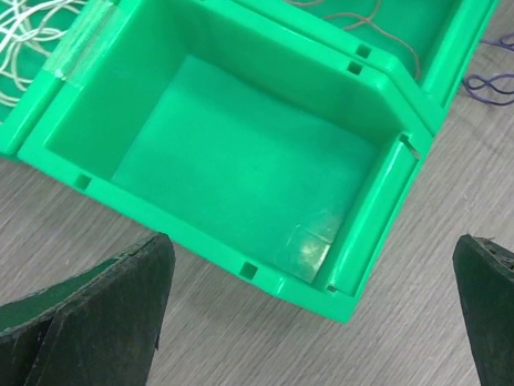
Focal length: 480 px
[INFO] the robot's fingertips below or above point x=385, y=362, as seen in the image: Above.
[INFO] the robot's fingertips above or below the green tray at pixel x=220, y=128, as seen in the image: Below.
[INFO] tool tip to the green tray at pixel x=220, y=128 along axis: 0.147 m.
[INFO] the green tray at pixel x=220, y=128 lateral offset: Left: 0.067 m.
